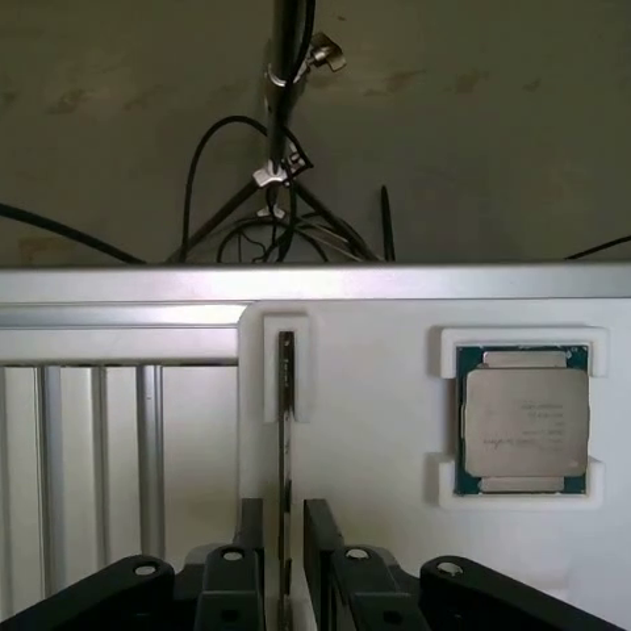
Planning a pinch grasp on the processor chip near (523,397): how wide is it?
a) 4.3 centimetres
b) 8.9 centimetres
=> a
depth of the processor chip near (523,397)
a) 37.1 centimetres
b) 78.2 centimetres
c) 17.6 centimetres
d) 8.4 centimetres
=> c
